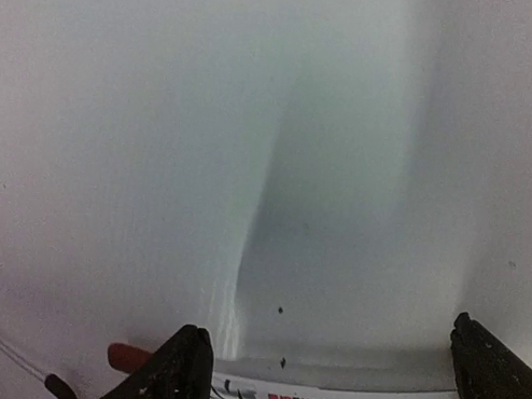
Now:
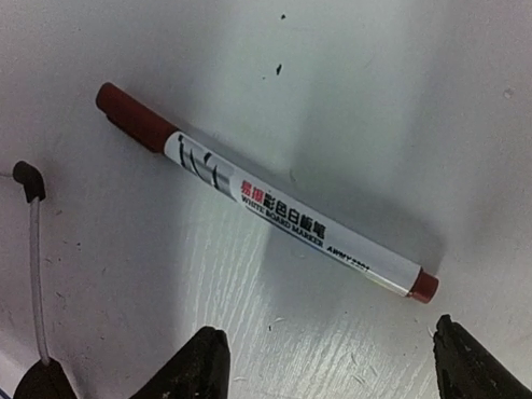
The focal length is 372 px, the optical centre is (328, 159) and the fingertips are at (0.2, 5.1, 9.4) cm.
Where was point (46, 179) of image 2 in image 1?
[79, 389]
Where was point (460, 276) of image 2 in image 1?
out of view
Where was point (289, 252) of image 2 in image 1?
out of view
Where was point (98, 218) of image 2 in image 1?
out of view
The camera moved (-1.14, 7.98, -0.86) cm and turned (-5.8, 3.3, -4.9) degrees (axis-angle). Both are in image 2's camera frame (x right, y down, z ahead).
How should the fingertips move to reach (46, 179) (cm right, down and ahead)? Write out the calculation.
Same point in image 1: (79, 389)
Lens distortion: too large to triangulate
Estimated depth ≈ 14.8 cm
Right of the camera ≈ -14.0 cm
Down from the camera ≈ 1.0 cm
From the fingertips = (right, down, depth) - fingertips = (-14.0, 1.0, 14.8) - (0.2, 5.1, 9.4) = (-14.2, -4.1, 5.4) cm
Is that point where the fingertips would close? no
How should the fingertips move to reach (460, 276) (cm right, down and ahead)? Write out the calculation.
Same point in image 1: out of view, so can't triangulate
Estimated depth ≈ 10.9 cm
Right of the camera ≈ 4.2 cm
Down from the camera ≈ 3.7 cm
From the fingertips = (right, down, depth) - fingertips = (4.2, 3.7, 10.9) - (0.2, 5.1, 9.4) = (4.0, -1.4, 1.5) cm
Is that point where the fingertips would close? no
